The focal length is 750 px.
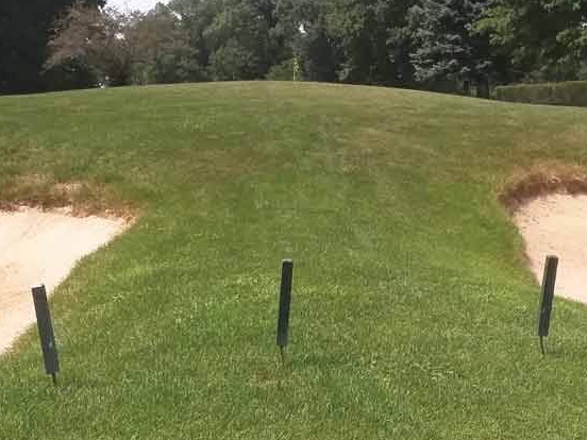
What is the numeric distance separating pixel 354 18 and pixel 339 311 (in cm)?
5547

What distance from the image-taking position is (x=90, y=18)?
4303cm

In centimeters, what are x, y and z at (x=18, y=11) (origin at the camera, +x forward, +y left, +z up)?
(4966, 1771, 1345)

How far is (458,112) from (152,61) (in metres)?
30.6

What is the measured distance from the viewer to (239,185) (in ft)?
44.8

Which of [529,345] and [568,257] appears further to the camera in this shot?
[568,257]

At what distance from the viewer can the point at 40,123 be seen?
56.8 ft

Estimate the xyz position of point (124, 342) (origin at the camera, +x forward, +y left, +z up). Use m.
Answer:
(7.58, 1.69, -1.24)

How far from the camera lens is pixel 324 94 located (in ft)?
78.0

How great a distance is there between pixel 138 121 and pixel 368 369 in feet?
40.3

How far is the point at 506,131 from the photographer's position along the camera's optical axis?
58.9ft

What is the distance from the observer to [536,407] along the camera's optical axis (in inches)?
241

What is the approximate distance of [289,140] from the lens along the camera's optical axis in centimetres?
1641

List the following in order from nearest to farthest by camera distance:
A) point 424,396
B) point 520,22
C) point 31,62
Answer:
point 424,396, point 520,22, point 31,62

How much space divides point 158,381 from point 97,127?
11602mm

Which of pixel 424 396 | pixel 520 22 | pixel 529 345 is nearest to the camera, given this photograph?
pixel 424 396

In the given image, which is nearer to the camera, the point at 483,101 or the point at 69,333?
the point at 69,333

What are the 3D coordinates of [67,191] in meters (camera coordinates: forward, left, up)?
(14.21, 4.21, 0.52)

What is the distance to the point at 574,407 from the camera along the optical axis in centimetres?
615

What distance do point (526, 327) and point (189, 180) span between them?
7.68 metres

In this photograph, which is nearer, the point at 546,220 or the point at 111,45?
the point at 546,220

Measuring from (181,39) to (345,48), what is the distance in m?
18.5

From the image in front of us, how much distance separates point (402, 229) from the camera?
478 inches
